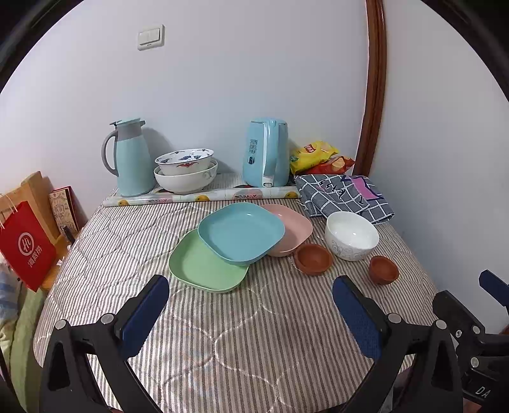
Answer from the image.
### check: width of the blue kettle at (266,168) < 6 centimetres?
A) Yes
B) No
B

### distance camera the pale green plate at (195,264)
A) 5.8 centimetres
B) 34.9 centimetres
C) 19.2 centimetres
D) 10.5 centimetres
B

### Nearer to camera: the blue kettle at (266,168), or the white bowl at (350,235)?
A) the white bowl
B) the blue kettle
A

